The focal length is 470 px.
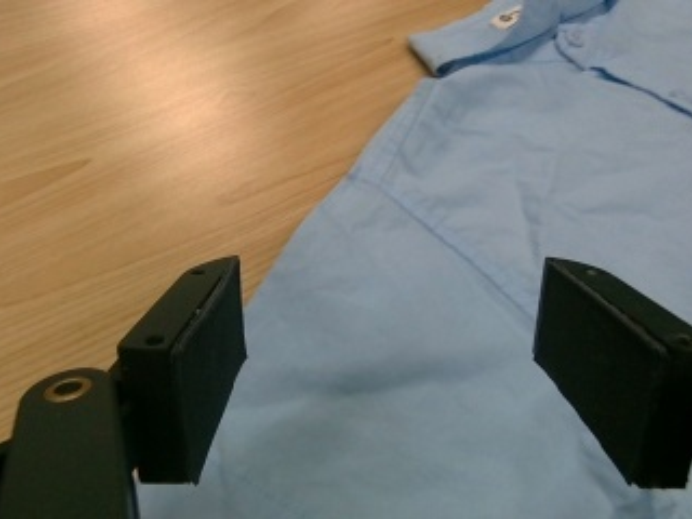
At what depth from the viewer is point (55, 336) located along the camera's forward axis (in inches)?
6.07

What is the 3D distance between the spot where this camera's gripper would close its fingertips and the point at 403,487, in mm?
59

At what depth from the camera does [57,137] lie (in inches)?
8.25

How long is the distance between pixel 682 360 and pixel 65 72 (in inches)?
10.97

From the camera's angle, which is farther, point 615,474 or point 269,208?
point 269,208

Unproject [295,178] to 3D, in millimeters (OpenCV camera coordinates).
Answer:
(-22, -35, 201)

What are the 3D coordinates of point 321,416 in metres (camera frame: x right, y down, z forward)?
(-0.007, 0.047, 0.140)

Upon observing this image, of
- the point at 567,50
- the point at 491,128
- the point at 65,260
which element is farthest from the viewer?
the point at 567,50

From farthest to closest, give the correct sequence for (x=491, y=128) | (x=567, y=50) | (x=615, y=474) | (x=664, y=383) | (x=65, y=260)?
(x=567, y=50)
(x=491, y=128)
(x=65, y=260)
(x=615, y=474)
(x=664, y=383)

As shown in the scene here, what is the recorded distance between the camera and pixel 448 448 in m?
0.14

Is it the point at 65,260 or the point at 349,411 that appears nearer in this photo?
the point at 349,411

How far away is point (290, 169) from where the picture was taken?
0.669 ft

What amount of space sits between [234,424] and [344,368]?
1.44 inches

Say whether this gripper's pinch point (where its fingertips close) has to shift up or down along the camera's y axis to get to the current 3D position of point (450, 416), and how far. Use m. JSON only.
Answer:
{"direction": "down", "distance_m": 0.040}

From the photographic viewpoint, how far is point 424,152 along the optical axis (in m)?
0.20

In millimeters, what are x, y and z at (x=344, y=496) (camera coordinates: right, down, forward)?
(0, 65, 128)

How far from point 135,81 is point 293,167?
0.10 m

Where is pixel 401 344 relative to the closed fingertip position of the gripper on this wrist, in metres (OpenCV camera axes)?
(0.008, 0.020, 0.041)

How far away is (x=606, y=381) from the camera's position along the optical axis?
0.260 ft

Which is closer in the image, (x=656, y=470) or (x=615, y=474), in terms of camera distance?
(x=656, y=470)

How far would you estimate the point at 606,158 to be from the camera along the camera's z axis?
0.21m

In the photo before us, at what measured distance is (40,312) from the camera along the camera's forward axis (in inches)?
6.26

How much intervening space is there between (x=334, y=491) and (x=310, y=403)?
0.083 ft

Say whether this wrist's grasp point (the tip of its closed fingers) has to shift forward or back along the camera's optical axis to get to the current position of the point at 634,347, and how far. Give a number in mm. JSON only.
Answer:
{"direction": "back", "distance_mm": 41}

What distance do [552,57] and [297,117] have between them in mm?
146

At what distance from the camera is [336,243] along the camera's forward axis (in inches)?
6.59
